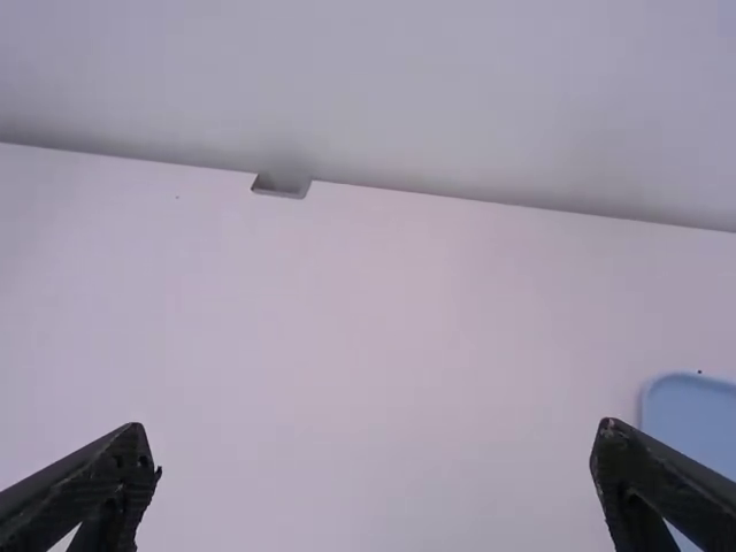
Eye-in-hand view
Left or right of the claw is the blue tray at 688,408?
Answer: The blue tray at 688,408? right.
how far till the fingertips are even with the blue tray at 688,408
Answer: That'd be 196 mm.
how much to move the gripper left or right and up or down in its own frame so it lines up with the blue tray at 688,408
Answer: You'd move 243 mm right and 165 mm down.
